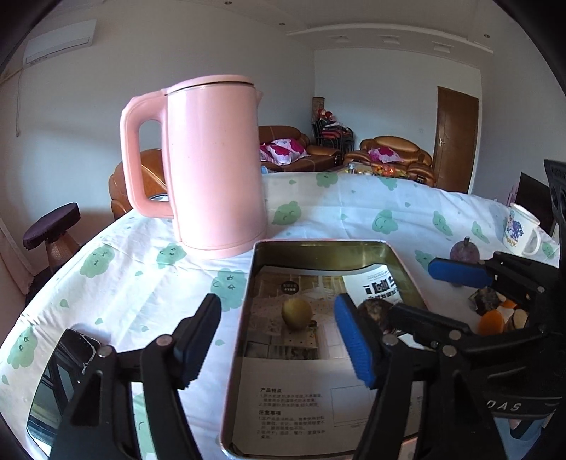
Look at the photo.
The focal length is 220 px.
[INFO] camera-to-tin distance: 23.4 centimetres.
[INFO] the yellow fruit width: 2.6 centimetres.
